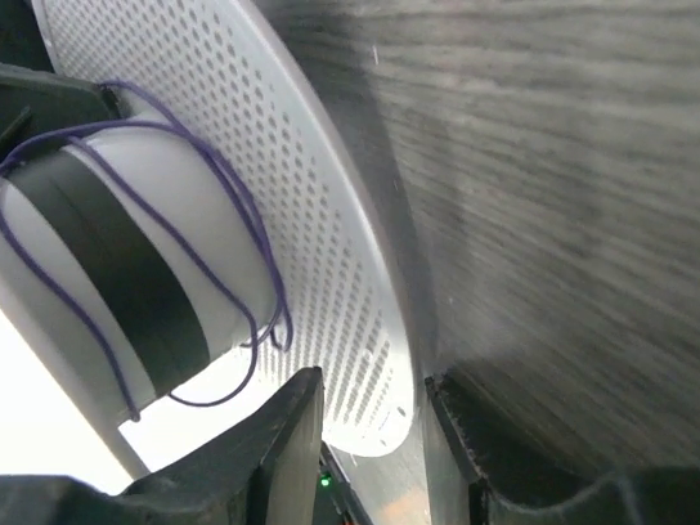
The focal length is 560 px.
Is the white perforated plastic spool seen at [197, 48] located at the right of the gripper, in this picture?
No
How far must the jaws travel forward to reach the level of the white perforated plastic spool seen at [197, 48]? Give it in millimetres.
52 mm
